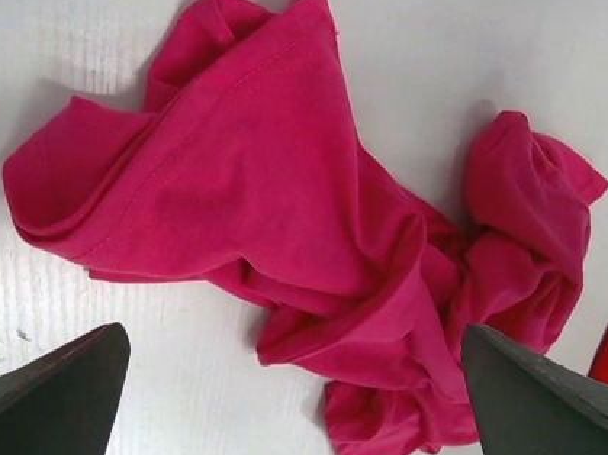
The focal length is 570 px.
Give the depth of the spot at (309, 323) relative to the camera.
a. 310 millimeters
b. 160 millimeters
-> a. 310 millimeters
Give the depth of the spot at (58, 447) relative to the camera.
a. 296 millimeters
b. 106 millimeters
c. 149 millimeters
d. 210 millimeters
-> b. 106 millimeters
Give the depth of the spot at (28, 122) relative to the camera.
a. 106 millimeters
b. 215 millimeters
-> b. 215 millimeters
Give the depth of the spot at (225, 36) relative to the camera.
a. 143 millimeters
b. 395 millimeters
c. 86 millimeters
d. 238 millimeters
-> d. 238 millimeters
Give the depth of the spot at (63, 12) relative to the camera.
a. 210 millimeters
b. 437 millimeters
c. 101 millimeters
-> a. 210 millimeters
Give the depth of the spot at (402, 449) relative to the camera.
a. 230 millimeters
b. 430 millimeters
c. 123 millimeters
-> b. 430 millimeters
